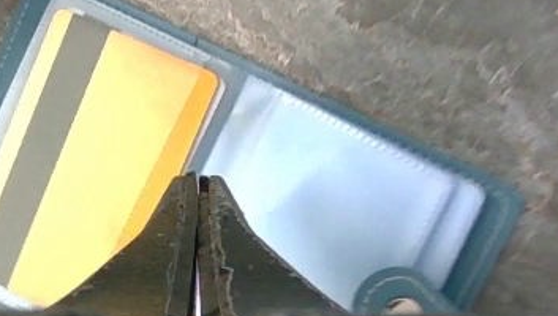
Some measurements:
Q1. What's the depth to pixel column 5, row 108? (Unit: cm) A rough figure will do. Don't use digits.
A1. twenty centimetres

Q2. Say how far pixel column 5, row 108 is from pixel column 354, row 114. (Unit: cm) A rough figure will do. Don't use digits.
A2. ten centimetres

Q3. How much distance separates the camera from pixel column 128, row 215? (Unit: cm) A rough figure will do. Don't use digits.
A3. twenty centimetres

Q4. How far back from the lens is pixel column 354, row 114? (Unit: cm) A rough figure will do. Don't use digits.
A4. nineteen centimetres

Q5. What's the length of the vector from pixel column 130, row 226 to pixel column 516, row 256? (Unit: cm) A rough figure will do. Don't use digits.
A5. eleven centimetres

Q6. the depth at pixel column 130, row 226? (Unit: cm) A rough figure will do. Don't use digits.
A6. twenty centimetres

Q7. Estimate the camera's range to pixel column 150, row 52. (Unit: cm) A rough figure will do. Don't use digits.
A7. twenty centimetres

